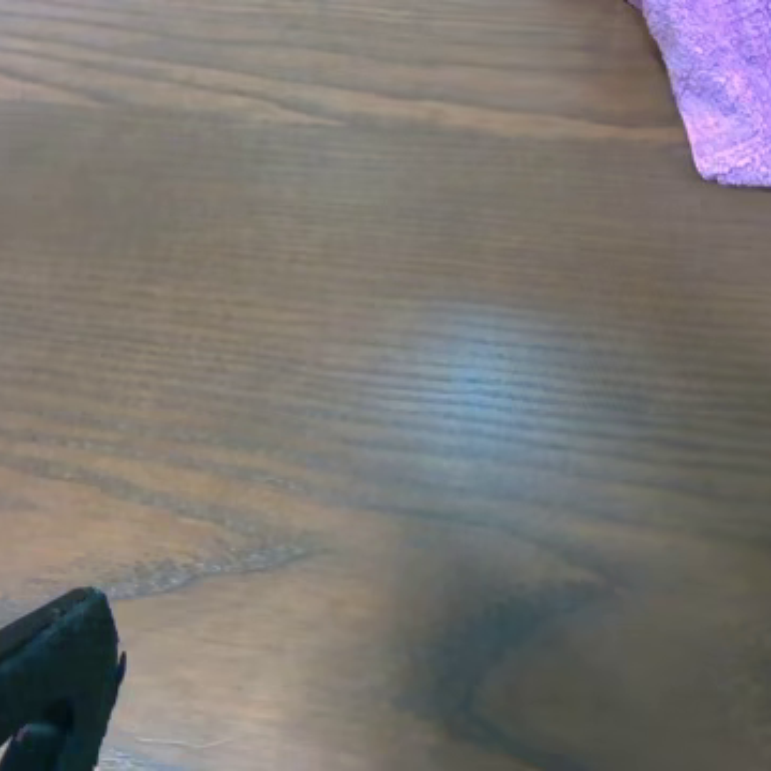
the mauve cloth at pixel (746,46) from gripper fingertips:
10.3 in
